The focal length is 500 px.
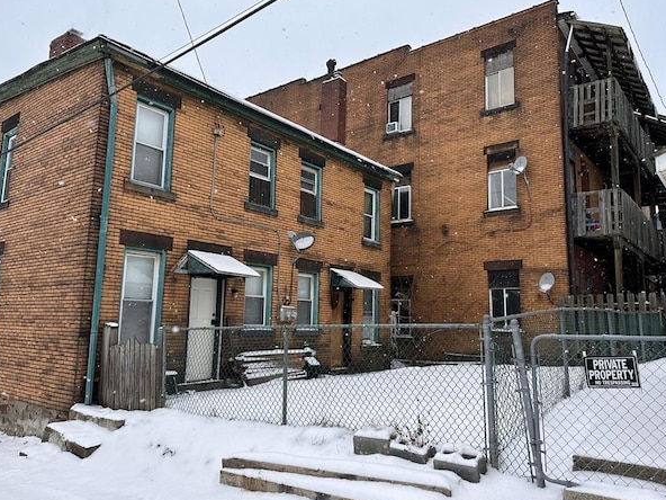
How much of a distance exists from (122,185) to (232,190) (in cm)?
268

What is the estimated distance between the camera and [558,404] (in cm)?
719

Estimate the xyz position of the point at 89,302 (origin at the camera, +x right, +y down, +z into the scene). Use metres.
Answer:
(-4.16, 0.89, 8.56)

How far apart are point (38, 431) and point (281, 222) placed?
662cm

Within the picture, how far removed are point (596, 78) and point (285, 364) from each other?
17584 millimetres

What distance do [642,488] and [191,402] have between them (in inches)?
253

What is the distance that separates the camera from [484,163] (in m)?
16.5

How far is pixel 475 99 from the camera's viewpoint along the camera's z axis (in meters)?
17.0

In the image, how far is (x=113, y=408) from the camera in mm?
8073

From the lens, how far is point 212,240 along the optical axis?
10.7 meters

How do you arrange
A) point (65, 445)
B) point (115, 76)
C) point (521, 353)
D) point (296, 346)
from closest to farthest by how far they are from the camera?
1. point (521, 353)
2. point (65, 445)
3. point (115, 76)
4. point (296, 346)

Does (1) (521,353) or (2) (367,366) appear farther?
(2) (367,366)

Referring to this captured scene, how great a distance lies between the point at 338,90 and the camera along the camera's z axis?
1791 cm

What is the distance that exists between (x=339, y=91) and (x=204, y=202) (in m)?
9.15

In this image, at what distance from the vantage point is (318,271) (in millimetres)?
13483

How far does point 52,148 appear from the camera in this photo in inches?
391

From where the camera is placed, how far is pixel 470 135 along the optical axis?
55.5 feet

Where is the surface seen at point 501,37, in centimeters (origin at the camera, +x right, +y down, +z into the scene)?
(562, -708, 1661)

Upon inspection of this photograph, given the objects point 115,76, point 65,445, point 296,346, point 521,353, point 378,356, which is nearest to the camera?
point 521,353

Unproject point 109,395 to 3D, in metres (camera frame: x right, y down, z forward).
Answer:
(-3.63, 2.37, 8.17)

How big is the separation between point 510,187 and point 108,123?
1202cm

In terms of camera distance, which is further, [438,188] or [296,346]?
[438,188]
